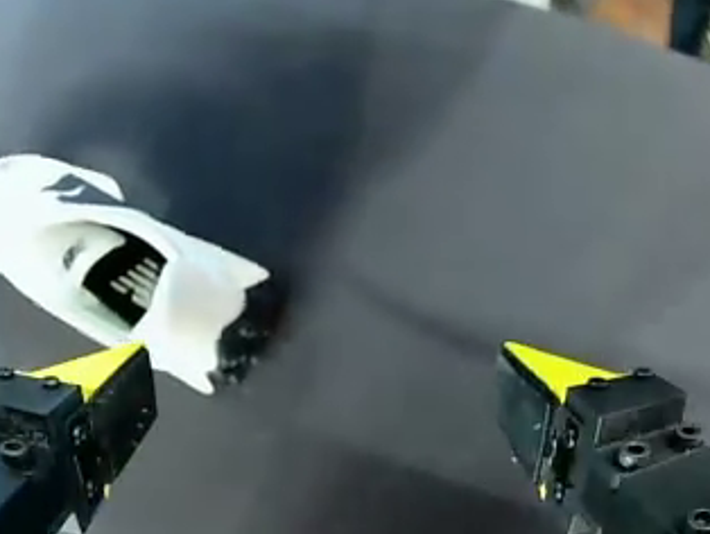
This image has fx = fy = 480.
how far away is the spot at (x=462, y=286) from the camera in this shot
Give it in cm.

That's 32.4 centimetres.

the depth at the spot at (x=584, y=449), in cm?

Roughly 7.2 centimetres.

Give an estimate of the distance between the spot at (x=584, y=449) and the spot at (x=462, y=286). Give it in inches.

My estimate is 10.1 inches.

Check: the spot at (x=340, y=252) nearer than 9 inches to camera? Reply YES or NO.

NO.

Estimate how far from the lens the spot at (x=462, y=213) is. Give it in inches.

The camera is 13.2 inches from the spot at (x=462, y=213).

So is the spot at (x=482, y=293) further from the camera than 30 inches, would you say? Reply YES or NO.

NO.

